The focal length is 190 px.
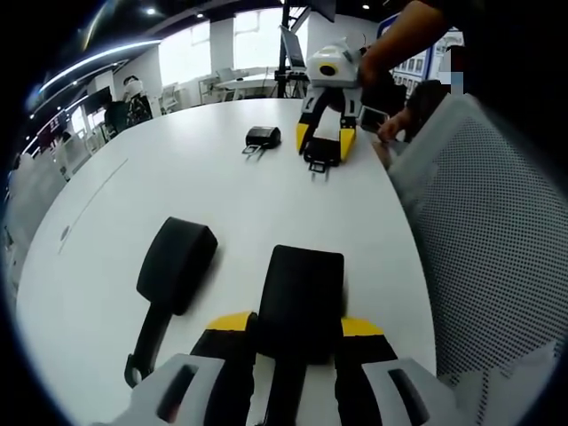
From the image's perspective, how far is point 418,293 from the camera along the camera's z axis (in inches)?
5.20

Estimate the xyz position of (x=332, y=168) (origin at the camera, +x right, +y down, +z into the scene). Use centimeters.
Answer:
(5.4, -8.2, 24.7)

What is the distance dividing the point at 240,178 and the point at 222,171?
0.04m

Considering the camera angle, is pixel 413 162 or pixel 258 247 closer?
pixel 258 247

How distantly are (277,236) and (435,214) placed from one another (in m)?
0.18

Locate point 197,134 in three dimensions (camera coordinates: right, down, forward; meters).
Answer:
(-0.218, -0.211, 0.348)

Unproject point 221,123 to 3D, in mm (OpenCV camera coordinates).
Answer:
(-176, -253, 385)

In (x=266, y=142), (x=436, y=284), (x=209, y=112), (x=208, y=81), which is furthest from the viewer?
(x=208, y=81)

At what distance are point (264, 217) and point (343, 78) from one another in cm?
23.8

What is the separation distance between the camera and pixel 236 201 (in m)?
0.20

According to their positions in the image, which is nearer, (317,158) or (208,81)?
(317,158)

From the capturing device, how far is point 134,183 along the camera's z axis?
0.23 metres

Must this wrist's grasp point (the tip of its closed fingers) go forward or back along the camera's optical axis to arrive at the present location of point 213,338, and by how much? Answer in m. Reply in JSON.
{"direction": "back", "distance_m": 0.047}

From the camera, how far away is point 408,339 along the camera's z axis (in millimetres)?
107

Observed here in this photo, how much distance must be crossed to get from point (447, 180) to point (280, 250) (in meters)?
0.20

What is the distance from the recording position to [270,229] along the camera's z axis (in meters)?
0.17

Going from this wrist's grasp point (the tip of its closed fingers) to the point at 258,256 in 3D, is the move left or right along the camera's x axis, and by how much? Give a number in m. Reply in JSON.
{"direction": "left", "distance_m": 0.033}

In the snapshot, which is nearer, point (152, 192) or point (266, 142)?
point (152, 192)

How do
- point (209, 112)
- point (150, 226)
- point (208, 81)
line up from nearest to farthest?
point (150, 226) → point (209, 112) → point (208, 81)

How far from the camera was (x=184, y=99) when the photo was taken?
3.43 meters

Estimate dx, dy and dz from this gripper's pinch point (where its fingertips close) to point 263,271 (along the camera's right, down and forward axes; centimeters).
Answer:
(-2.8, -2.3, 3.1)

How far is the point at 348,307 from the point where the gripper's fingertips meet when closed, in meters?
0.04

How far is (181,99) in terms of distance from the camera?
132.70 inches

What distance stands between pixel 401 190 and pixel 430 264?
12.2cm

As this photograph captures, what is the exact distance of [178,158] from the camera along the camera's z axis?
27.4 cm

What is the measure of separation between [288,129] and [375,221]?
26.7cm

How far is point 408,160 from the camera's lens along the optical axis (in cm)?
22.6
